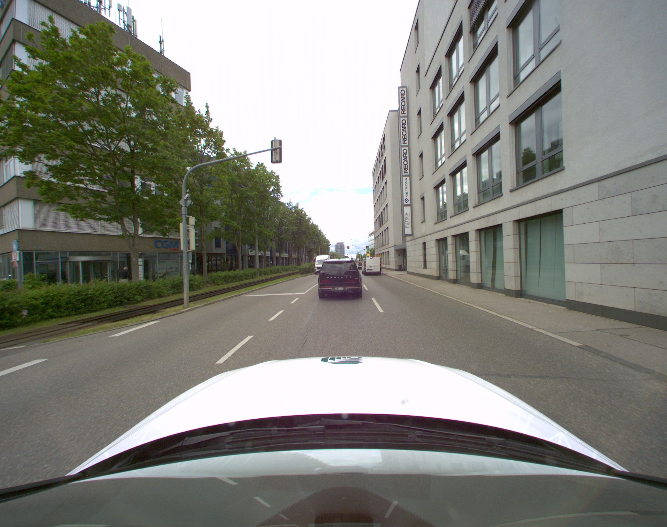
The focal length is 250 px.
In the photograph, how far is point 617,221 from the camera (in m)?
5.54

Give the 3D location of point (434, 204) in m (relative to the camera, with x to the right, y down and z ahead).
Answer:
(6.64, -3.90, 17.25)

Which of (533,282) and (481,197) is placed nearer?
(533,282)

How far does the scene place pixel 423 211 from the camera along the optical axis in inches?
796

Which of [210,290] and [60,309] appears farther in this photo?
[210,290]

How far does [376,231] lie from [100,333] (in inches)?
1907

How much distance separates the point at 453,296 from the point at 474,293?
1.16m

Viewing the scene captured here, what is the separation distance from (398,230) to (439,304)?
981 inches

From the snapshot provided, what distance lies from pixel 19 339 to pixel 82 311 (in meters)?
3.72

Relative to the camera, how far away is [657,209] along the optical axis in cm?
487

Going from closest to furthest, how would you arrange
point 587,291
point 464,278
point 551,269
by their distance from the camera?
point 587,291 → point 551,269 → point 464,278

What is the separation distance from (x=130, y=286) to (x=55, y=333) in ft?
19.7

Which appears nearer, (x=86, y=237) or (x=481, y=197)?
(x=481, y=197)

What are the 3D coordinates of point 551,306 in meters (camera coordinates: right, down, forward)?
(6.10, 1.25, 7.13)

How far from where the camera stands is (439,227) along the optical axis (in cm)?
1641

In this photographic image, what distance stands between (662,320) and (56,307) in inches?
659

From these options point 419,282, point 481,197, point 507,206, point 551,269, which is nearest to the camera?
point 551,269

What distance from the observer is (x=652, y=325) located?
500 centimetres

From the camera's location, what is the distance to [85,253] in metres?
18.5

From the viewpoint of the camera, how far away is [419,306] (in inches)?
320

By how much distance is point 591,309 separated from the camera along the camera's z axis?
6.24 meters

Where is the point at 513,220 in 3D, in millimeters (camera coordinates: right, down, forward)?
(6392, -1492, 9117)

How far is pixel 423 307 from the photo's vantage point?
8129 mm
